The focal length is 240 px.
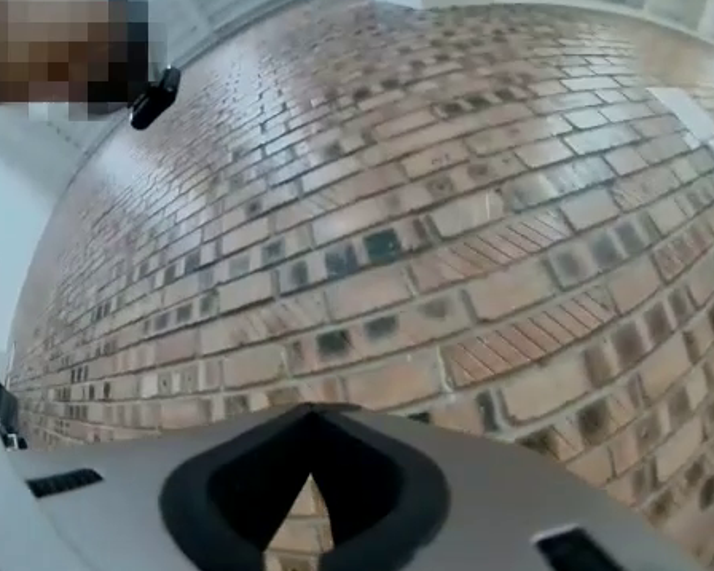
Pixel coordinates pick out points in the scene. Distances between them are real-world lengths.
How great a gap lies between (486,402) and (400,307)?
151mm

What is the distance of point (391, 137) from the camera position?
415 mm

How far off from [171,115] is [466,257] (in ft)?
5.43

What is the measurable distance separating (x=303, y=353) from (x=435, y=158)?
1.218 feet

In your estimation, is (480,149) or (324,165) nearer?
(480,149)

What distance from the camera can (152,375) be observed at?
35.8cm

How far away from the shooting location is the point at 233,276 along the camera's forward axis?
390mm

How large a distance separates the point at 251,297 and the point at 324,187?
0.23 metres

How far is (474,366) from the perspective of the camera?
0.868 ft

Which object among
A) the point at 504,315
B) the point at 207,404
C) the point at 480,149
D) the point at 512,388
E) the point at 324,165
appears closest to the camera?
the point at 512,388

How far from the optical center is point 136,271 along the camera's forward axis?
19.24 inches

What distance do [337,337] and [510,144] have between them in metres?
0.42

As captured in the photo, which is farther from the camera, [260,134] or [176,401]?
[260,134]

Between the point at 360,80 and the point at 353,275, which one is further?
the point at 360,80

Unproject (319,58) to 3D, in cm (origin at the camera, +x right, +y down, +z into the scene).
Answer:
(-9.7, -80.4, 65.3)

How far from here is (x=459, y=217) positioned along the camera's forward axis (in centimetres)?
33.0

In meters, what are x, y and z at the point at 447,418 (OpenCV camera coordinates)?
(0.105, 0.148, 0.251)

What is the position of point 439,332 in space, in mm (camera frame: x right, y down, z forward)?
(99, 56, 286)

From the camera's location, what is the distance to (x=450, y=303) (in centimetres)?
29.5

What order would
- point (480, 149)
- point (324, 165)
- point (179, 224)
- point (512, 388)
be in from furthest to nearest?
point (179, 224) > point (324, 165) > point (480, 149) > point (512, 388)

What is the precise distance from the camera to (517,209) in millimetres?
314

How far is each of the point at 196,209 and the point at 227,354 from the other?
1.282 ft

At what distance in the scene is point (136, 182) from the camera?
730 millimetres
